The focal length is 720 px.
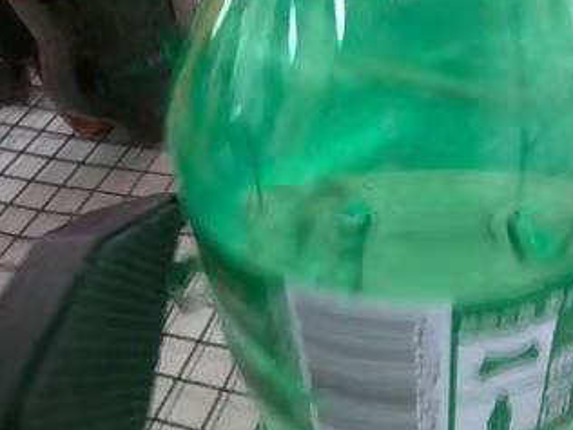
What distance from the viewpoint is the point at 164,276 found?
9.2 centimetres

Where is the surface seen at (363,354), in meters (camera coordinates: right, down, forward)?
(0.008, 0.015, 0.078)

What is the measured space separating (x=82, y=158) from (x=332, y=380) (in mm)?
221

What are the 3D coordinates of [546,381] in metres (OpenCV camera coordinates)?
(0.031, 0.020, 0.085)

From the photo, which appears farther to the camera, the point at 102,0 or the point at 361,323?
the point at 102,0

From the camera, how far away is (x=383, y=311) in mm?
75

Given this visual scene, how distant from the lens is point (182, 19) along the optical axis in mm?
253

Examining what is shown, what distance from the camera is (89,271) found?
0.073m

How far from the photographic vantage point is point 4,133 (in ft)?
1.001

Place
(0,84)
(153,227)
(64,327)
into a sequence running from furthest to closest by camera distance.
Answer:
(0,84), (153,227), (64,327)

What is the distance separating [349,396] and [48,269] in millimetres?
37

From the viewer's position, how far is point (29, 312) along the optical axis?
0.067m

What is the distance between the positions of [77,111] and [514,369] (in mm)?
218

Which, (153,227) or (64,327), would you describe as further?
(153,227)

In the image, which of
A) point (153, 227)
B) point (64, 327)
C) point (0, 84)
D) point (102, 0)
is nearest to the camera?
point (64, 327)

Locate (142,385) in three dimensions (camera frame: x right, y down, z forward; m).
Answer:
(-0.016, 0.019, 0.083)

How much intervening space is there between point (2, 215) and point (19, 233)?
0.014m

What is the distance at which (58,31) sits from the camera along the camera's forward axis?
0.239 meters

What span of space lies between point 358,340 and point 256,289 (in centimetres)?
1.4

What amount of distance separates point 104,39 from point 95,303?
187 mm

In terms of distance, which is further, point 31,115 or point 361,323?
point 31,115

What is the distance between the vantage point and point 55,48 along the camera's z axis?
246 mm

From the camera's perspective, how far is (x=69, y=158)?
285mm
